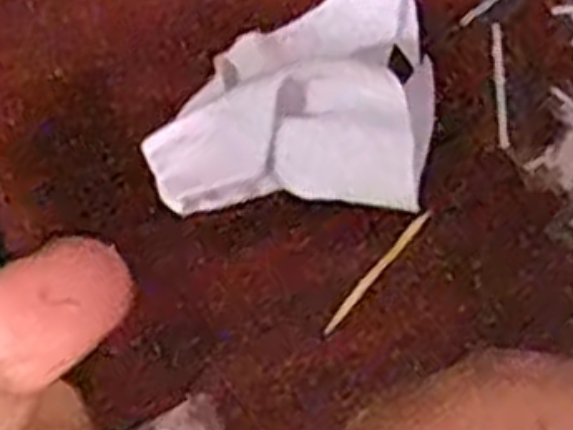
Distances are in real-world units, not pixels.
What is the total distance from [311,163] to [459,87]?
0.077 m

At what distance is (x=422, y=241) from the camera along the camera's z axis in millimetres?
392

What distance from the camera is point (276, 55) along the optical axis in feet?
1.405

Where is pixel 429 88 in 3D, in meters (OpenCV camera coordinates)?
(0.052, -0.046, 0.430)

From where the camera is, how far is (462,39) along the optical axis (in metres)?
0.443

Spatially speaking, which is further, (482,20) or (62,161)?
(482,20)

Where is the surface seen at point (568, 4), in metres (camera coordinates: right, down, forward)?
(0.108, -0.081, 0.452)

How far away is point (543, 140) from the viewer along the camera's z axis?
42.0cm

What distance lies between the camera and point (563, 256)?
398 millimetres

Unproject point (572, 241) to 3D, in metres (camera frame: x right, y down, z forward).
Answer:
(0.098, 0.009, 0.402)

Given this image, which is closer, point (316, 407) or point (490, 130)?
point (316, 407)

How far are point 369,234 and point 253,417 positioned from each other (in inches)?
2.79

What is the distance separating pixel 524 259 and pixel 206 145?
0.373ft

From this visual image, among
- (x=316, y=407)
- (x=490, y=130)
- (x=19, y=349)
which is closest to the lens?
(x=19, y=349)

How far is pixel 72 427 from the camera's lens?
166 millimetres

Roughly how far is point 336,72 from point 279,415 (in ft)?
0.374

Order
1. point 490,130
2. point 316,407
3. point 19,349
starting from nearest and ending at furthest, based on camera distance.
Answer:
point 19,349 → point 316,407 → point 490,130

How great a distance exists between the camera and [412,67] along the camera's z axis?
434 mm

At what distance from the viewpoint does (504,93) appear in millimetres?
433

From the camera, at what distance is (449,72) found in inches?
17.16

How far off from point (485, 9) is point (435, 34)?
24 mm

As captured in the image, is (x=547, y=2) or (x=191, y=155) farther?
(x=547, y=2)

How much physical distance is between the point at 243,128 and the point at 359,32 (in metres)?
0.078
